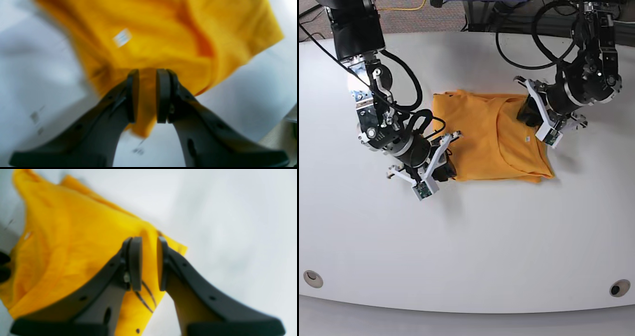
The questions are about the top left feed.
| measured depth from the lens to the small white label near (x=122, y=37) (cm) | 13.6 |
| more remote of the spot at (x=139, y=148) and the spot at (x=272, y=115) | spot at (x=272, y=115) |
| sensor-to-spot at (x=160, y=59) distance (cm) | 14.3 |
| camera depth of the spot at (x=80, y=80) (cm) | 14.5 |
